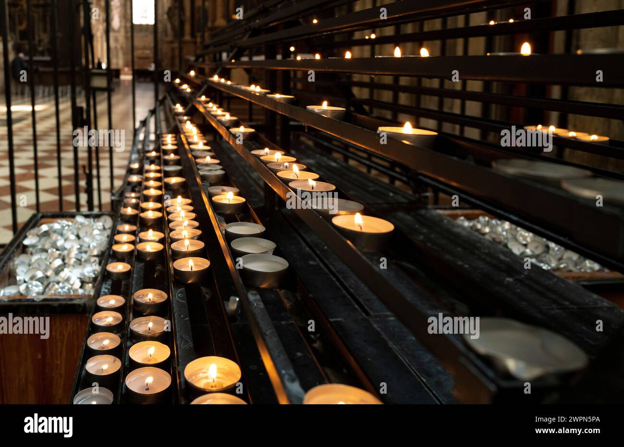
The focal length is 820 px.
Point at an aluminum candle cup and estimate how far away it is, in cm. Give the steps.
Position in the image: (339, 395)
Opposite edges: (306, 394), (382, 403)
Span in pixels = √((382 − 306)² + (403 − 394)²) = 77 px
True span ≈ 3.8 cm
Depth = focal length × true span ÷ span in pixels = 820 × 3.8 ÷ 77 = 40.5 cm
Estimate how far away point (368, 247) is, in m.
0.45
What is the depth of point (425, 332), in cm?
36.7
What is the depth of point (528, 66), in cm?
35.2
